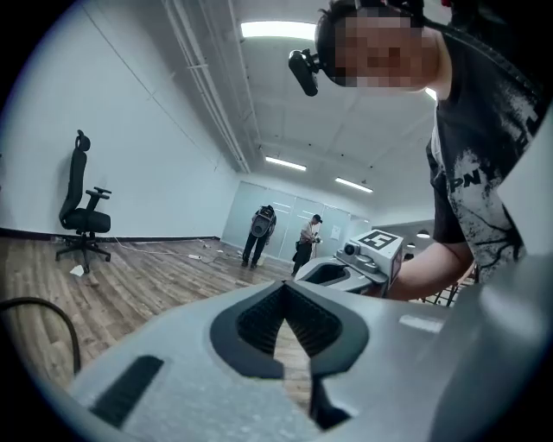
How far is the point at [223, 256] located from the point at [325, 227], in feet? Just the number. Answer: 11.2
If you stretched a string from the point at [334, 192] straight to the point at [202, 204], how long would it be, in feet? Just the number. Answer: 15.1
please estimate depth for the point at [334, 192]
Answer in feet. Just the number. Answer: 16.0
Straight-line distance, the point at [198, 277] to the point at [369, 138], in feet? Just the number. Answer: 14.5
Is the point at [198, 277] farther from the camera than the point at [200, 179], or is it the other way around? Answer: point at [200, 179]
Does the point at [325, 227] or the point at [202, 204] sit farther from the camera? Answer: point at [325, 227]
